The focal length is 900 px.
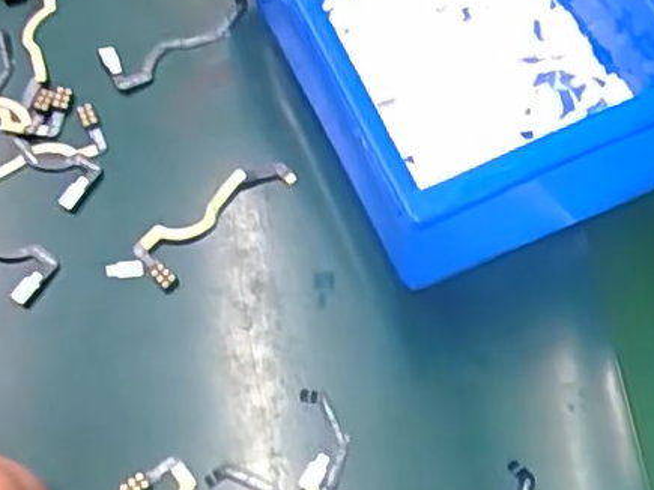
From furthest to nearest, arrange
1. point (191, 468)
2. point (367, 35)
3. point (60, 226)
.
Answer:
point (367, 35)
point (60, 226)
point (191, 468)

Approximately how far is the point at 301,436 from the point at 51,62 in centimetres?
15.1

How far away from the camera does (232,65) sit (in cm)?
29.8

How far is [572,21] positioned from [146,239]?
0.494ft

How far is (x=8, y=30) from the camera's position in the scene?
300mm

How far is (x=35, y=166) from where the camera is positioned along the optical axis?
0.923 feet

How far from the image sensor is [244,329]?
0.258 meters

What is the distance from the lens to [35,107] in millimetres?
288

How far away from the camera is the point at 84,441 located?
0.245 metres

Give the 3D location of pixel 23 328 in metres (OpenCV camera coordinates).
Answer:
(-0.091, 0.025, 0.261)

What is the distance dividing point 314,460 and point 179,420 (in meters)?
0.040

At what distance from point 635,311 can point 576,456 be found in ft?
0.163

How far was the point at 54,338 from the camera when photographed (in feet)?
0.850

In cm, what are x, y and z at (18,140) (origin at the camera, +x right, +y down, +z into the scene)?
(-10.0, -3.4, 28.5)

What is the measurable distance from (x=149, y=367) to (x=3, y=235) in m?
0.064

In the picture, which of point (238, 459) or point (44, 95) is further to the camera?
point (44, 95)

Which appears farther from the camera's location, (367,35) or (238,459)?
(367,35)

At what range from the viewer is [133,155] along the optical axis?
28.6 cm

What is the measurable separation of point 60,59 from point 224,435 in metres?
0.139

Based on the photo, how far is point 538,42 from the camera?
290mm

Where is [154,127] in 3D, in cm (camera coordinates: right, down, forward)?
(-5.6, -3.8, 29.0)

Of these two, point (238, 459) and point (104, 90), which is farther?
point (104, 90)

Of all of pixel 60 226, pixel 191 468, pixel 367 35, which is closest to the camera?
pixel 191 468
